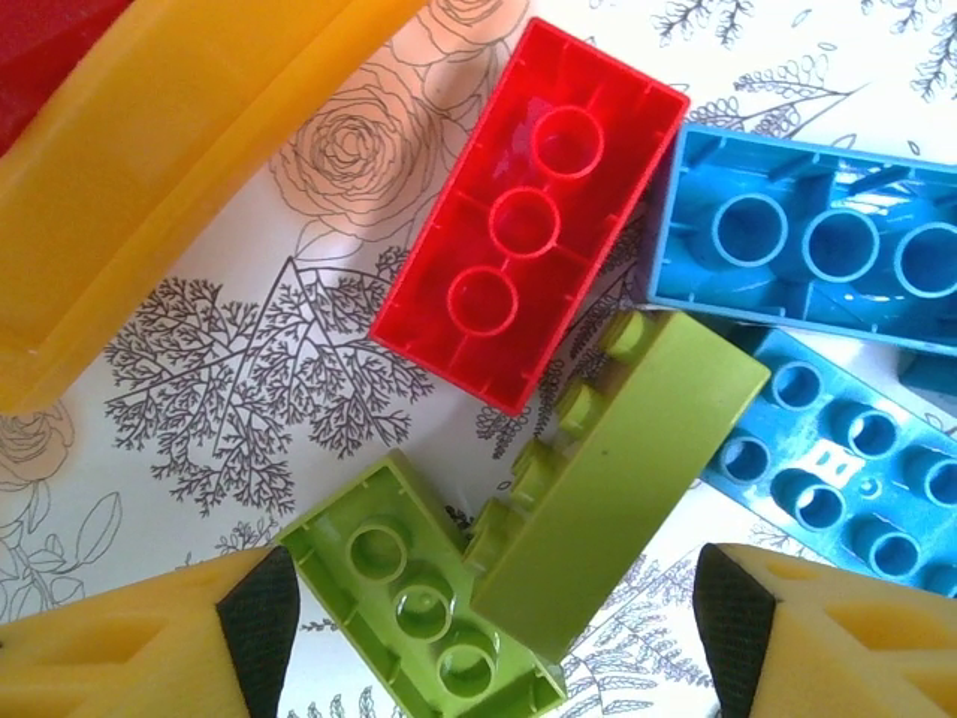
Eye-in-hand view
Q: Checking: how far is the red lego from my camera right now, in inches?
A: 4.2 in
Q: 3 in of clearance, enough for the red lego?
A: yep
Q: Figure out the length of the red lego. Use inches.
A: 2.5 in
